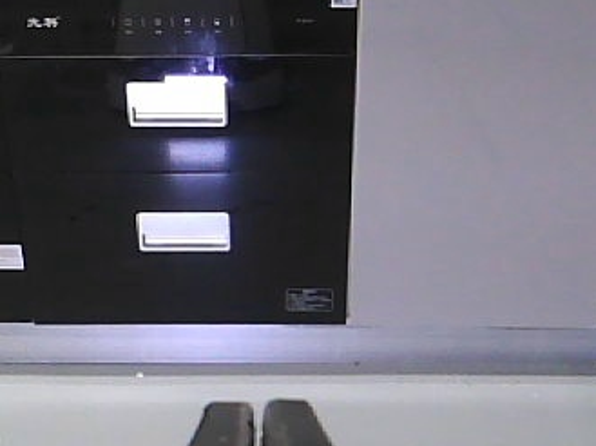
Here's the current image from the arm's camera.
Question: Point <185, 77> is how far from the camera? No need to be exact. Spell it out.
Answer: one hundred forty-six centimetres

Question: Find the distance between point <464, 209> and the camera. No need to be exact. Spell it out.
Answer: one hundred fifty-seven centimetres

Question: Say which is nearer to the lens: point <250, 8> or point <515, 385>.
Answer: point <250, 8>

